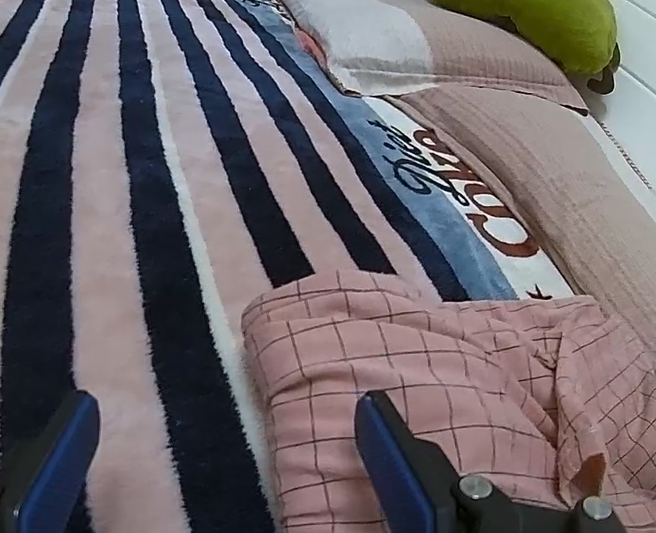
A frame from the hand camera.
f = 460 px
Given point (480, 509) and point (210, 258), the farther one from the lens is point (210, 258).
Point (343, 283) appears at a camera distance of 7.3 inches.
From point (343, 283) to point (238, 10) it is 28.2 inches.
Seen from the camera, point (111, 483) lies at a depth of 5.2 inches.
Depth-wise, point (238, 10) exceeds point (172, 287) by 19.5 inches.
